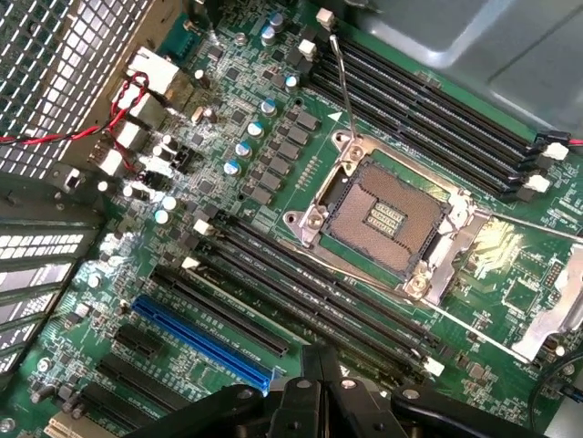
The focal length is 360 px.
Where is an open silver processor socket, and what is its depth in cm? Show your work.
Position in the image: (383, 214)
Edges: (322, 185), (453, 260)
Apparent size = √((453 − 322)² + (260 − 185)²) = 151 px
Actual size ≈ 8.5 cm
Distance = focal length × actual size ÷ apparent size = 360 × 8.5 ÷ 151 = 20.3 cm
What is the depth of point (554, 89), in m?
0.177
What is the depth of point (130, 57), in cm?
18.7
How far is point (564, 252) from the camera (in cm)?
20.9
